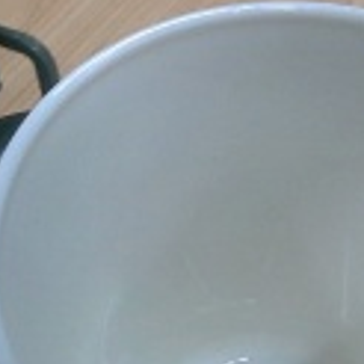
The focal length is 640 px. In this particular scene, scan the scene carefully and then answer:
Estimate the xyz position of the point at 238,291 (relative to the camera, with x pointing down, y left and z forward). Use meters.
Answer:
(0.020, -0.011, 0.119)

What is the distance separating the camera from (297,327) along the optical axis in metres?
0.124

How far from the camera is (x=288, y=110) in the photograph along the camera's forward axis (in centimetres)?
9.5

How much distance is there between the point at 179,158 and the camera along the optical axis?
0.097 metres

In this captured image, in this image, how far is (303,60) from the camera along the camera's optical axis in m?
0.091

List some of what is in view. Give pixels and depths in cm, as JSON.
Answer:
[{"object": "white cup", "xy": [323, 253], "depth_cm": 11.0}]

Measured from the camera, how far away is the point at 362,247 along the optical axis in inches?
4.14

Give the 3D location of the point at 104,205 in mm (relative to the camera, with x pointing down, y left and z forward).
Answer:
(3, 11, 92)

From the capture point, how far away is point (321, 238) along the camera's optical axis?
10.9cm

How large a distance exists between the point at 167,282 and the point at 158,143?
2.7 cm

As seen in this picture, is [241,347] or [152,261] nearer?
[152,261]

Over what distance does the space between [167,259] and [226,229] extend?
11mm

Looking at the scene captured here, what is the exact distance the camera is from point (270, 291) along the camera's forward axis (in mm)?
120

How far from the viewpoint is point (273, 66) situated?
0.092 metres

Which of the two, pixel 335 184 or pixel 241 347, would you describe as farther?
pixel 241 347

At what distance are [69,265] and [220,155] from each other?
28 mm
